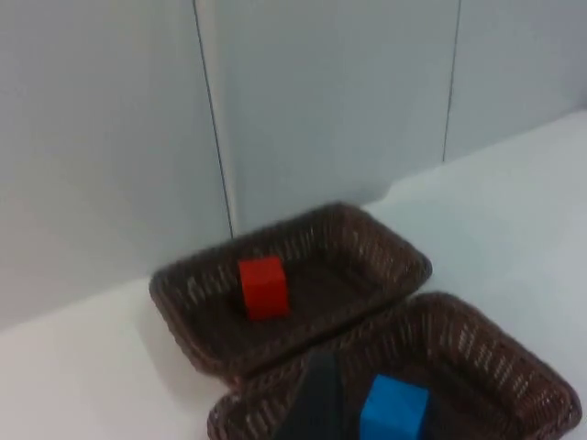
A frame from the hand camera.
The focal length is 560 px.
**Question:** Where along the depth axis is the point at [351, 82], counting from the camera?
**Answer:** Roughly 77.7 cm.

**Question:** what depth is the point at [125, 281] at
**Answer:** Depth: 74.9 cm.

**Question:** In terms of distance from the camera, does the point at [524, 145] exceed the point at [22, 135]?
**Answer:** yes

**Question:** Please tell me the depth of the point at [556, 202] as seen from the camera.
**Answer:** Depth: 85.3 cm.

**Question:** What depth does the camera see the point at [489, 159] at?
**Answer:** It's 97.1 cm away.

